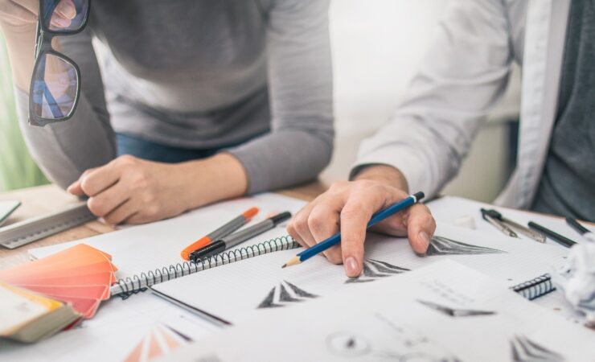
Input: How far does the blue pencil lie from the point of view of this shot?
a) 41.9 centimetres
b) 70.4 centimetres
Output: b) 70.4 centimetres
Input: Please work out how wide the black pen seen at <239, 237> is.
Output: 1.1 centimetres
